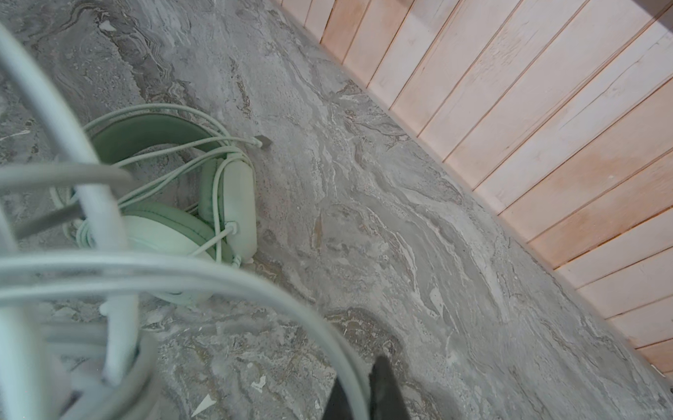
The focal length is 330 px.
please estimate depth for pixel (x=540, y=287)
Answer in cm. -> 53.5 centimetres
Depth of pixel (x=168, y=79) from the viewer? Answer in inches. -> 18.8 inches
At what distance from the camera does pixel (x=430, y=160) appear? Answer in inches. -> 23.4 inches
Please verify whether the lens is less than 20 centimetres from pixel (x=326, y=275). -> no
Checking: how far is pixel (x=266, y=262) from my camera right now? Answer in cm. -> 39.7 centimetres
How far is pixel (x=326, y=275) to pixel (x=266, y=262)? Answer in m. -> 0.074 metres
